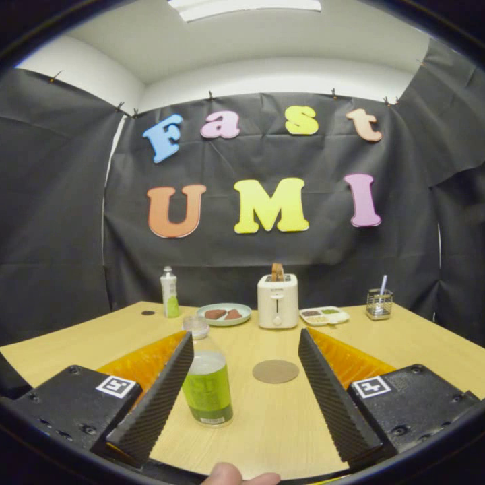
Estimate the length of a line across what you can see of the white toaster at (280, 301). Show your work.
Real size ≈ 12.0 cm
Edge pixels: (257, 301), (298, 301)
Size in the image = 298 − 257 = 41 px
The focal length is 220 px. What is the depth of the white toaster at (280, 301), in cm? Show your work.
Distance from the camera = focal length × real size ÷ size in the image = 220 × 12.0 ÷ 41 = 64.4 cm
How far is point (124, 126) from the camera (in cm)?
102.7
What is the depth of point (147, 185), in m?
1.021
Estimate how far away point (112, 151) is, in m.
0.988
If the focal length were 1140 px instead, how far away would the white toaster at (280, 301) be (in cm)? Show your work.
Distance from the camera = focal length × real size ÷ size in the image = 1140 × 12.0 ÷ 41 = 333.7 cm
